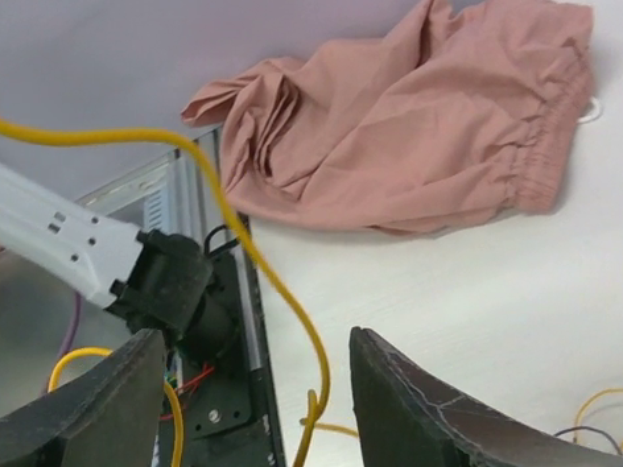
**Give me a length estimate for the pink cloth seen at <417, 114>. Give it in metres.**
0.416 metres

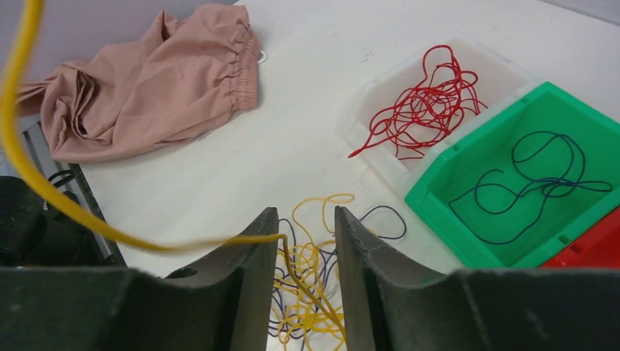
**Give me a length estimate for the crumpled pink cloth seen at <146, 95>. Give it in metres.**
0.377 metres

